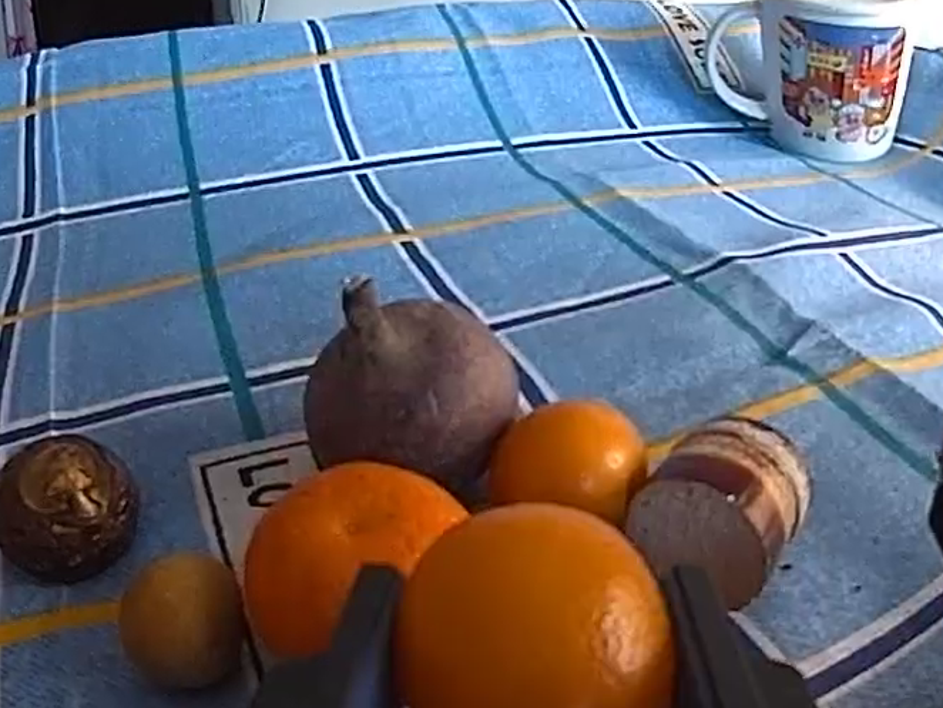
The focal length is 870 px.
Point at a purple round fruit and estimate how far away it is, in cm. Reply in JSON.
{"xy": [409, 392], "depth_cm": 18.4}
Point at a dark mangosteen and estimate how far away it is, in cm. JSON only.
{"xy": [63, 505], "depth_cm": 17.3}
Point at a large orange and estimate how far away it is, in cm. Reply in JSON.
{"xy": [533, 650], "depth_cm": 9.4}
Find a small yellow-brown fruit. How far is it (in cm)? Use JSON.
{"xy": [183, 618], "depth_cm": 14.9}
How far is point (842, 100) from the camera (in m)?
0.431
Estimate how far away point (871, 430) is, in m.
0.231
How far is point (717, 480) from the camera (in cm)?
17.1
